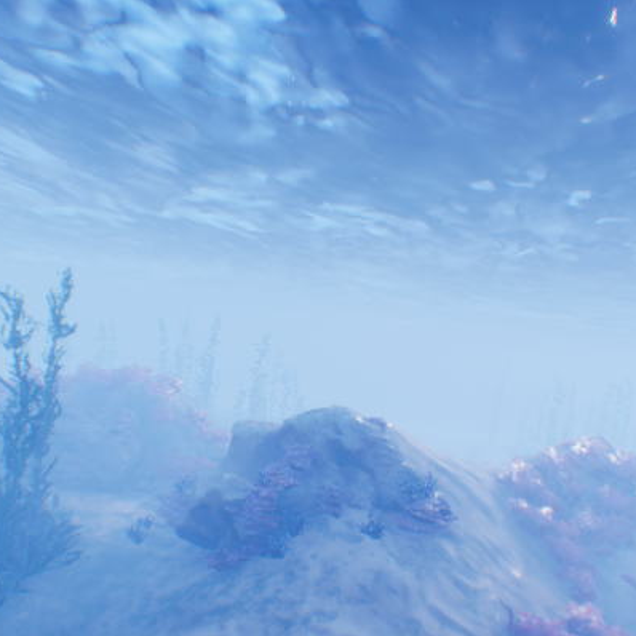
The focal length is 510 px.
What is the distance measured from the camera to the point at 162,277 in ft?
177

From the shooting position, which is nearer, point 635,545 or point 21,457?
point 21,457

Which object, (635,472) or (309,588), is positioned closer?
(309,588)

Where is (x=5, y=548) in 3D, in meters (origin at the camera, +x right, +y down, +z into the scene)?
(-7.58, 5.63, 11.75)

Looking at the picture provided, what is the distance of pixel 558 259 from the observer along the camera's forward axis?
2610 cm

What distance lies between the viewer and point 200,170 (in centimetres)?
2030

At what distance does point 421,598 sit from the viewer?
9.86 m

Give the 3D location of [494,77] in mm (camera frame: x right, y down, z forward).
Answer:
(3877, -5201, 11933)

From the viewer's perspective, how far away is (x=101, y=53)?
13.1 metres

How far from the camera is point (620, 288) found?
100 feet

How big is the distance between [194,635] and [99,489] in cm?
1147

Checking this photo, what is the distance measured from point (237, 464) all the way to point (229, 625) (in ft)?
23.0

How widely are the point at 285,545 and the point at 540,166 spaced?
43.0 feet

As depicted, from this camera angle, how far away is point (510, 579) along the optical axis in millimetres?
11670

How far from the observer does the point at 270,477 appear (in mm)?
11918

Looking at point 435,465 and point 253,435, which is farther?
point 253,435

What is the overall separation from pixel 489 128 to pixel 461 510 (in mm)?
10125

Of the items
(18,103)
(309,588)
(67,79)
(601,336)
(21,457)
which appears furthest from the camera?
(601,336)

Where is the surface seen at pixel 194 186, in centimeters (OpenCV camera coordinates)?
(-528, -546, 2235)

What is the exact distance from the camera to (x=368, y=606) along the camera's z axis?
9313 millimetres

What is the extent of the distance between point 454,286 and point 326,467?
26.7 meters

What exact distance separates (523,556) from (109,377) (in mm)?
18888

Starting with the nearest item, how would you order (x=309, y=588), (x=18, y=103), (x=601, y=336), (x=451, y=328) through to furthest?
1. (x=309, y=588)
2. (x=18, y=103)
3. (x=601, y=336)
4. (x=451, y=328)
